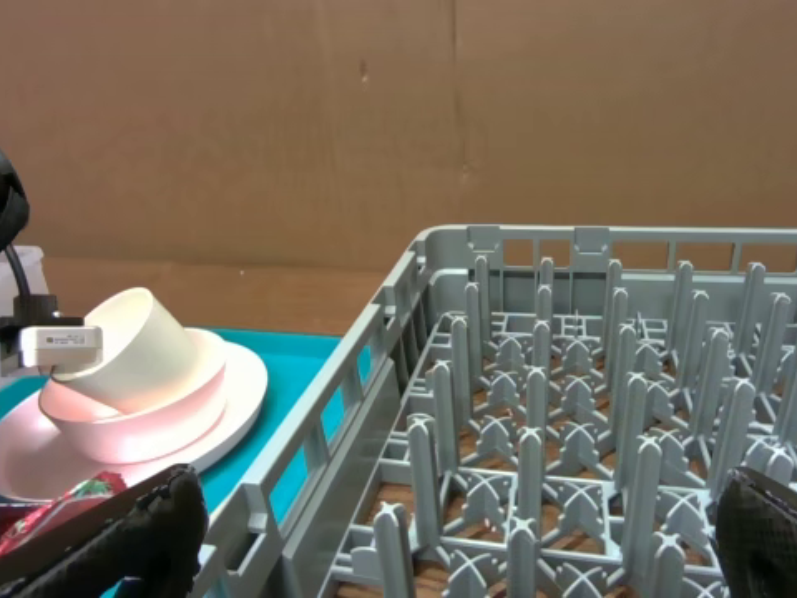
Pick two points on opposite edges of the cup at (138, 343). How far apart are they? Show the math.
Real size ≈ 6.9 cm
Edges: (105, 402), (160, 306)
Size in pixels = sqrt((160 - 105)^2 + (402 - 306)^2) = 111 px
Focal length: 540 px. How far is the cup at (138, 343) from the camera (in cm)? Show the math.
Distance from the camera = focal length * real size / size in pixels = 540 * 6.9 / 111 = 33.6 cm
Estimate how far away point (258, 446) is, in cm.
37.9
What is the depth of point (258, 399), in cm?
39.4
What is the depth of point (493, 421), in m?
0.343
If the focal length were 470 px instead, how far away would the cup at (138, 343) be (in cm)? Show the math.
Distance from the camera = focal length * real size / size in pixels = 470 * 6.9 / 111 = 29.2 cm
